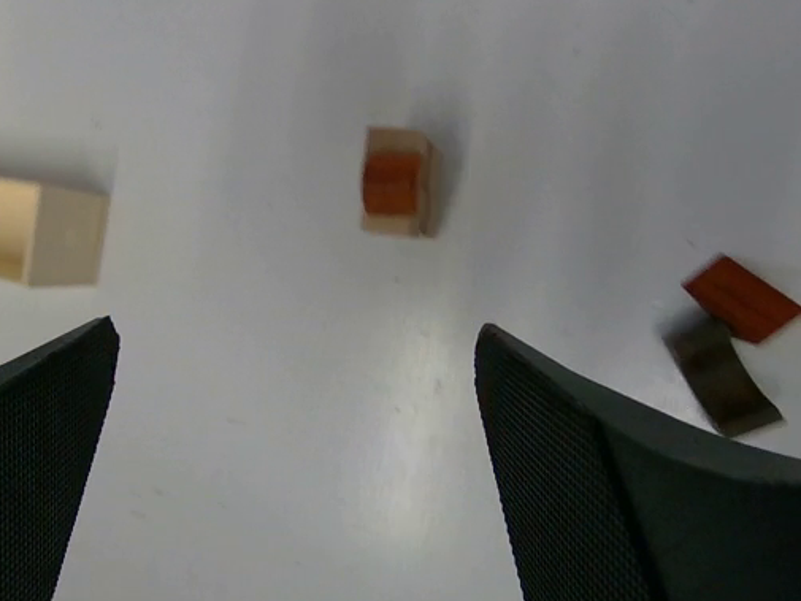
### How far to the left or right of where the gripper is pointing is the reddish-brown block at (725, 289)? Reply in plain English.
Close to 23.5 centimetres to the right.

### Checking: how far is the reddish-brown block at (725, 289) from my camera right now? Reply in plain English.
Its depth is about 34.7 centimetres.

